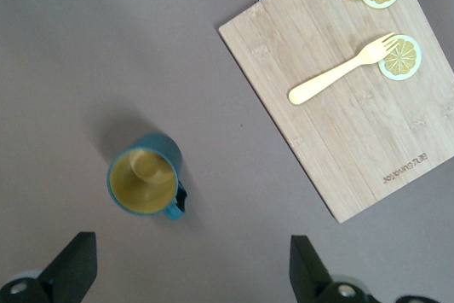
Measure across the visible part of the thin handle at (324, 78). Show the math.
Real size ≈ 10.4 cm
Opposite edges: (289, 100), (358, 59)
Size in the image = √((358 − 289)² + (100 − 59)²) = 80 px
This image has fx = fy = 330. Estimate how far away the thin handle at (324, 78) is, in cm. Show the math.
Distance = focal length × real size / size in the image = 330 × 10.4 / 80 = 42.9 cm
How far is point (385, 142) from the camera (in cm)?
46.0
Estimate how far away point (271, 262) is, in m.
0.51
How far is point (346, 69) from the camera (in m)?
0.43
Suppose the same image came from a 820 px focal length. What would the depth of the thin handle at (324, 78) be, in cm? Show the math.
Distance = focal length × real size / size in the image = 820 × 10.4 / 80 = 106.6 cm
